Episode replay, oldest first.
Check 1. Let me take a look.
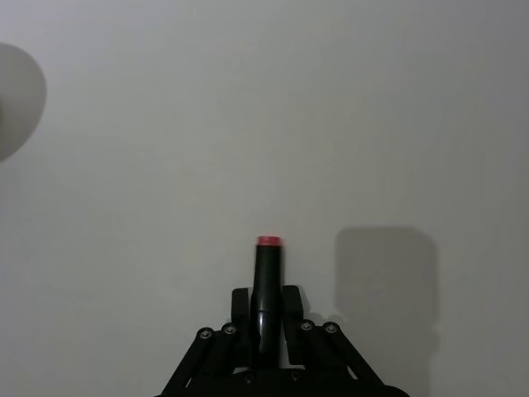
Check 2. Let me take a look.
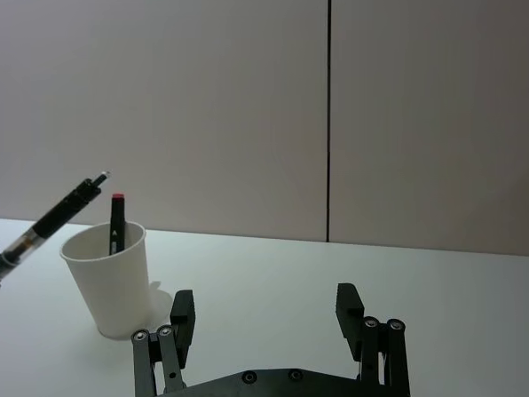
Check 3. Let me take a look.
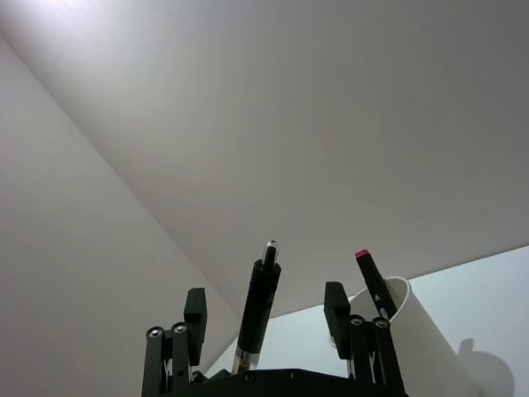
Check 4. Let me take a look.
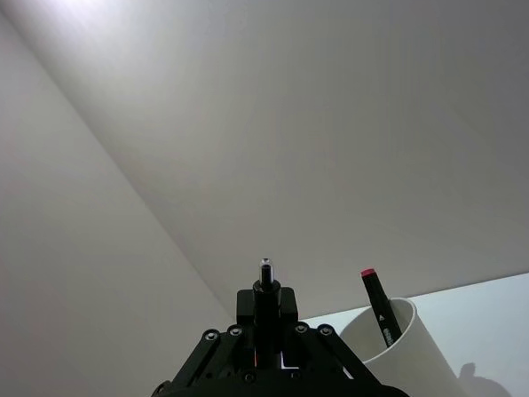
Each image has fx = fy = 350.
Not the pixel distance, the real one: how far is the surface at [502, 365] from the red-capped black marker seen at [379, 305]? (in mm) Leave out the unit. 134
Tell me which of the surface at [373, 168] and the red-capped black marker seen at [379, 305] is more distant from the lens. surface at [373, 168]
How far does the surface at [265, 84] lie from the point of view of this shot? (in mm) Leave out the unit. 532
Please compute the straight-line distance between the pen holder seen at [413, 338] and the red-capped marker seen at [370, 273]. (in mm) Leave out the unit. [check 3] 78
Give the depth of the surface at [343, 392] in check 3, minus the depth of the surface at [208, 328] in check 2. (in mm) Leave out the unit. -304
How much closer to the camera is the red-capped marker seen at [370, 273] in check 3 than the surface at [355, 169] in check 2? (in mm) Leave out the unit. 165
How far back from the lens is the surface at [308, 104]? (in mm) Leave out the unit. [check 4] 506
